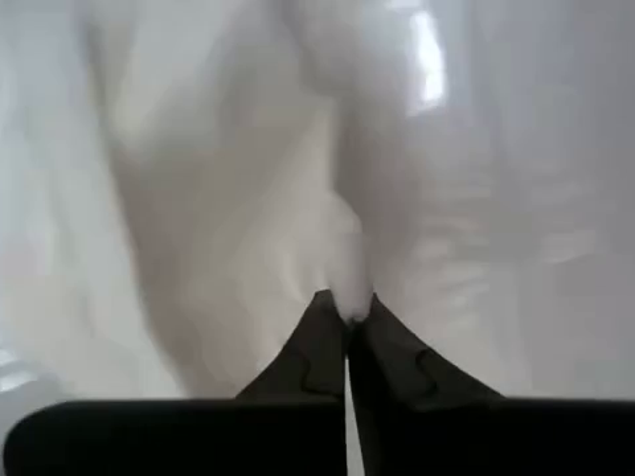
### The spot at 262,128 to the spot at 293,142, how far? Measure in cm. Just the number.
1.1

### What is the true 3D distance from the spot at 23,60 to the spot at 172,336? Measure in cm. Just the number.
11.0

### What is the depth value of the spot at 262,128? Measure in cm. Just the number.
13.9

